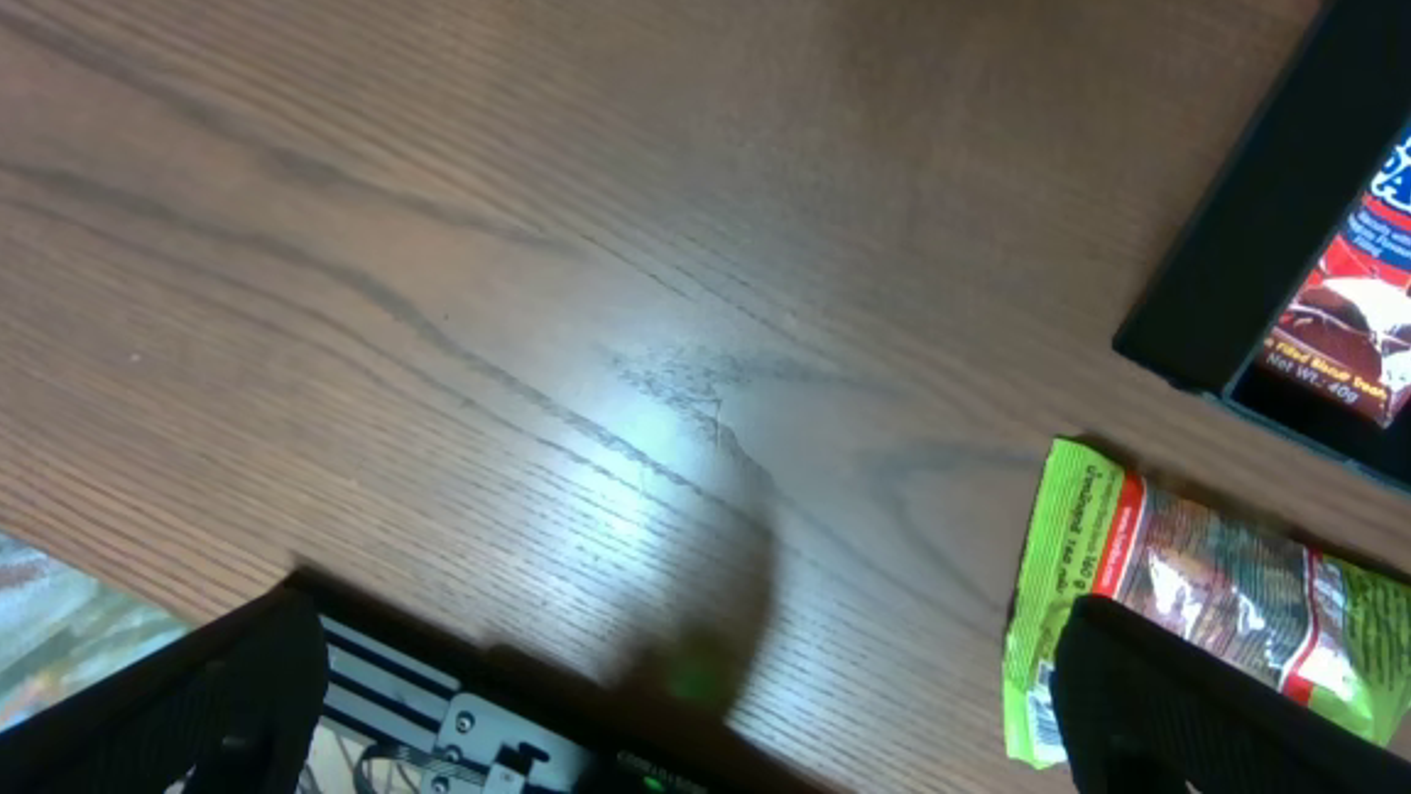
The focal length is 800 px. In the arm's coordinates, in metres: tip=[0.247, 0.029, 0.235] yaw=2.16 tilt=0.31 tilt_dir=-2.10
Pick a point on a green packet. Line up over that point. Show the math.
Green packet: at (1343, 635)
Going straight down, the gripper lands at: (760, 329)
Offset right in the image ≈ 0.219 m
Offset up in the image ≈ -0.103 m
Image right, in the arm's axes = (cos(yaw), sin(yaw)) = (cos(2.16), sin(2.16)) = (-0.556, 0.831)
Image up, in the arm's axes = (-sin(yaw), cos(yaw)) = (-0.831, -0.556)
Move = offset right × image right + offset up × image up = 0.219 × (-0.556, 0.831) + (-0.103) × (-0.831, -0.556) = (-0.036, 0.239) m
Target = tip + move = (0.247, 0.029) + (-0.036, 0.239) = (0.211, 0.268) m
Length of the move = √((-0.036)² + 0.239²) = 0.242 m
Lined up already (within 0.02 m)? 0.242 ≥ 0.02, so no
